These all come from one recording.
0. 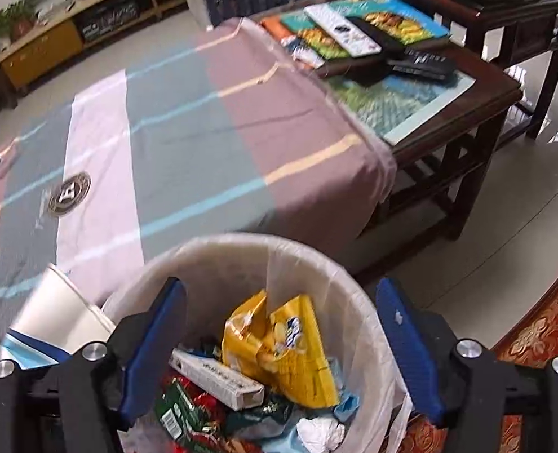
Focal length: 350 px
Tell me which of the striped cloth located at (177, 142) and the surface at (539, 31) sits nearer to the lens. the striped cloth located at (177, 142)
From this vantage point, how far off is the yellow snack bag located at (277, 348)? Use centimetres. 32.0 cm
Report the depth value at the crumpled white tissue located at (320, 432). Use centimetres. 27.9 cm
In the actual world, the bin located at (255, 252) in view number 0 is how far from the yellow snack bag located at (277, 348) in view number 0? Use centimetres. 9.6 cm
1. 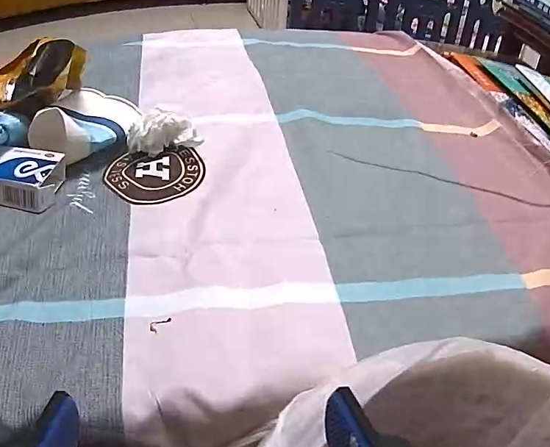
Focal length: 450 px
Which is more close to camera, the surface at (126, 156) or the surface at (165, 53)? the surface at (126, 156)
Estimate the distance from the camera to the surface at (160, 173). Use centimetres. 34.9 cm
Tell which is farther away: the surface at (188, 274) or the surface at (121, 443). the surface at (188, 274)
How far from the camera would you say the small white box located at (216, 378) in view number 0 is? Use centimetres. 30.6 cm
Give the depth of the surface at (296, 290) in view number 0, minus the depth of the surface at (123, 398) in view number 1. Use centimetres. 12.7 cm
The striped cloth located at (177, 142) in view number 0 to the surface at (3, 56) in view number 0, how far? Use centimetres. 235.9 cm
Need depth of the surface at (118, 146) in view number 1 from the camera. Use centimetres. 37.6 cm
